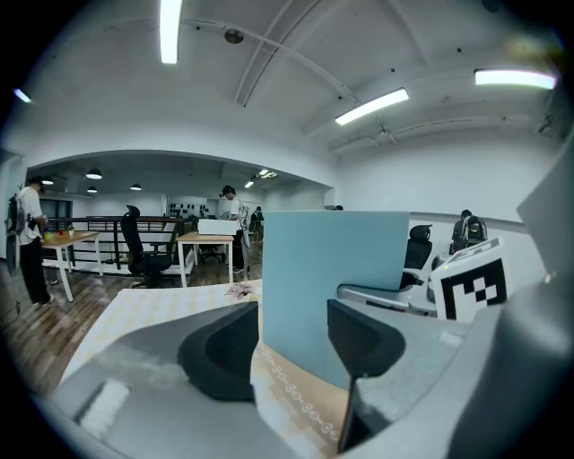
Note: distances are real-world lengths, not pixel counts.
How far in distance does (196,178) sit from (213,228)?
486.6cm

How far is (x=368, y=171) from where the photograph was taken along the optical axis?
276.9 centimetres

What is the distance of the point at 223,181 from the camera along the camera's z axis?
18.691ft

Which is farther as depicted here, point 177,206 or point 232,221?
point 177,206

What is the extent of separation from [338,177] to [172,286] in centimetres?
427.6

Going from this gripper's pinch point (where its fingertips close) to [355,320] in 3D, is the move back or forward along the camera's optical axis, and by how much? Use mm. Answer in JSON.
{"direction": "back", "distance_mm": 43}

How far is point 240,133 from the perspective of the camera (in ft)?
6.85

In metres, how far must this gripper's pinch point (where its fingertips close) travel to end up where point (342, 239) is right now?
0.09

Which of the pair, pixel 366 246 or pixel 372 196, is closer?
pixel 366 246

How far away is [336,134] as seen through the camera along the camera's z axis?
9.137ft

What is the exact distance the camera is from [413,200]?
203.3cm

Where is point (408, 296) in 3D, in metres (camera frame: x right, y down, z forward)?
(0.124, 0.066, 0.111)

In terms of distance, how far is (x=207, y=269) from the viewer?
93.97 inches

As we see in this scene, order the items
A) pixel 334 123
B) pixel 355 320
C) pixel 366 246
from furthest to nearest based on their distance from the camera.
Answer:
pixel 334 123, pixel 366 246, pixel 355 320

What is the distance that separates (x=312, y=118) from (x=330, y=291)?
349.3cm

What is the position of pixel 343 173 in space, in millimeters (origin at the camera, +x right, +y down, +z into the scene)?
(1358, -1645, 3342)

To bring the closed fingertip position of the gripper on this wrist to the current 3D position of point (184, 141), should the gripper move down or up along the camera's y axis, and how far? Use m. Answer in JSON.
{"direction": "up", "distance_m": 1.600}

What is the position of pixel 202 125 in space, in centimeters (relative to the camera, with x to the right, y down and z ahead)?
(-156.4, -190.1, 170.4)

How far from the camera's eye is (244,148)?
85.88 inches

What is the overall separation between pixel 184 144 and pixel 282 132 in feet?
6.32

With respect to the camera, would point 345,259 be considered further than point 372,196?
No

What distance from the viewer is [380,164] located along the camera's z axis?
2.51 metres

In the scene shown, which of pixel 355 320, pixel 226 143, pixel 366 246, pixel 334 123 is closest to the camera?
pixel 355 320

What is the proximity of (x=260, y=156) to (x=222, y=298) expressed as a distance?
2.62 meters

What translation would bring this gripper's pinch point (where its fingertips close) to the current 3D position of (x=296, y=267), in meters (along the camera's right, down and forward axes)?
(-0.002, -0.002, 0.094)

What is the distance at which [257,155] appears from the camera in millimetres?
2338

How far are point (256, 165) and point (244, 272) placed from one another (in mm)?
2094
